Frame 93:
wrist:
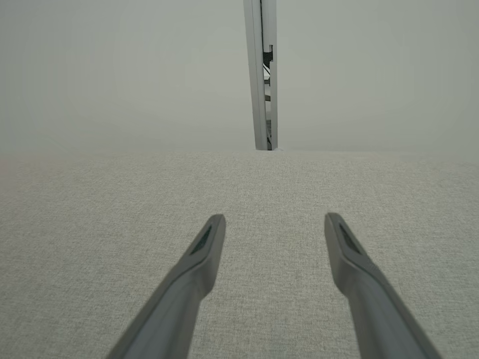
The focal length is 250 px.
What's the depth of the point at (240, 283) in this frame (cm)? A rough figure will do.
20 centimetres
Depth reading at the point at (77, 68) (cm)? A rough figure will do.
64 centimetres
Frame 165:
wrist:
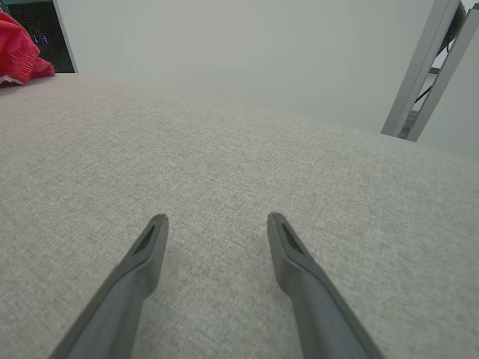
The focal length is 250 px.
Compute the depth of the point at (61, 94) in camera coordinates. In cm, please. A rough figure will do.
29 centimetres
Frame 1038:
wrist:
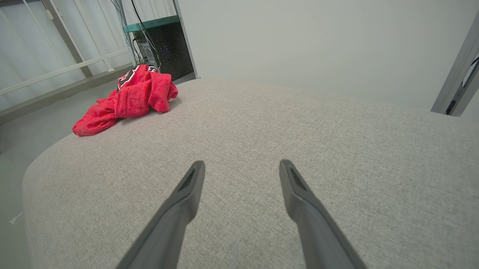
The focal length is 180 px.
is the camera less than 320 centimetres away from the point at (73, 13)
yes
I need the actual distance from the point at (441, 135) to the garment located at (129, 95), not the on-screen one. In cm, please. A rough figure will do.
46 centimetres
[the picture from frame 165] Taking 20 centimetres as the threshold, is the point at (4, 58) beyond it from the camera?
yes
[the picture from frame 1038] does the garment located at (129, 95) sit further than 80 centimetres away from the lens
no
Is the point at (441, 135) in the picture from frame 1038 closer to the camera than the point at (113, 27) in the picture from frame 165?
yes
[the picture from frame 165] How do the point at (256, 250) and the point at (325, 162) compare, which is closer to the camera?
the point at (256, 250)
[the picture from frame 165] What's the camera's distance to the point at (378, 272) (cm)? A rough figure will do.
11 centimetres
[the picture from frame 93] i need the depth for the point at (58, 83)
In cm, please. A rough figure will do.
67 centimetres
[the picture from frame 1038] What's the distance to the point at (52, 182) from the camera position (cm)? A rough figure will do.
25 centimetres
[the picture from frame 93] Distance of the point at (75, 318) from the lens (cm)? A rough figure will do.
19 centimetres
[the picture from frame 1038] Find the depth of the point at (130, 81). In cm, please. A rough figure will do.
38 centimetres
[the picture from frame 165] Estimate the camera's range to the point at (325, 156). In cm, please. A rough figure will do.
19 centimetres
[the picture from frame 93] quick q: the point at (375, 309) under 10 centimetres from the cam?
yes
